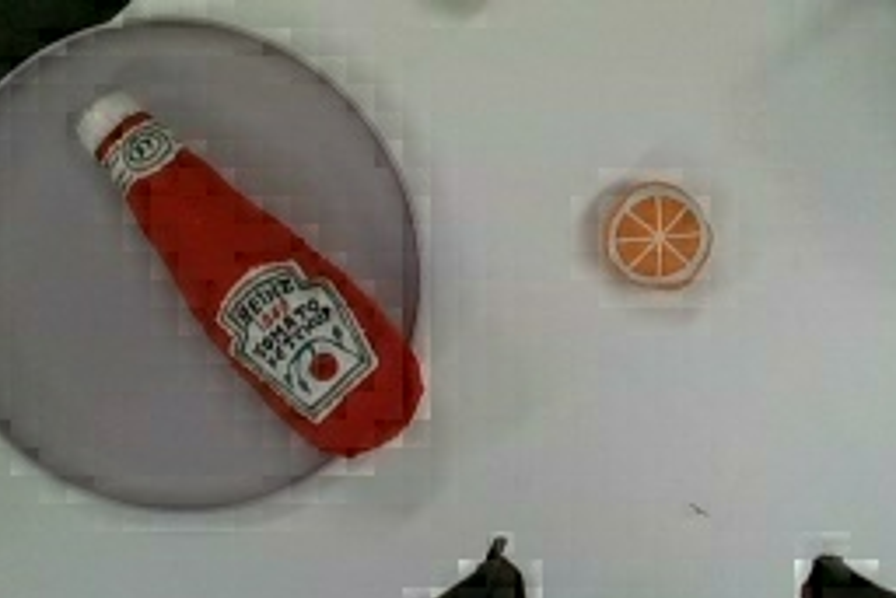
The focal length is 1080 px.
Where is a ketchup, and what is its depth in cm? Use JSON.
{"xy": [257, 305], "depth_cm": 48.0}
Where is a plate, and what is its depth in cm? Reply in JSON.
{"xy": [50, 347], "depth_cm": 52.4}
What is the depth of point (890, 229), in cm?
55.5
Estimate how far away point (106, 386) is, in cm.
52.5
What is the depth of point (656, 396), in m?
0.552
